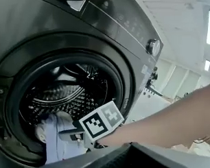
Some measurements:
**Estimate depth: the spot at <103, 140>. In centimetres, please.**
In this image, the depth of the spot at <103, 140> is roughly 24.5 cm.

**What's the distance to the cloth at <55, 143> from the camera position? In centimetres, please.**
The camera is separated from the cloth at <55, 143> by 31.7 cm.

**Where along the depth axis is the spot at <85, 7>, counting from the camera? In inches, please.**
The distance from the camera to the spot at <85, 7> is 7.6 in.

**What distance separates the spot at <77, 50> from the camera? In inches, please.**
The estimated depth of the spot at <77, 50> from the camera is 9.2 in.

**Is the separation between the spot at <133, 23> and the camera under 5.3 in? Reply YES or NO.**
NO.

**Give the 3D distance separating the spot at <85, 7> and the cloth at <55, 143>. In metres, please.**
The real-world distance between the spot at <85, 7> and the cloth at <55, 143> is approximately 0.394 m.

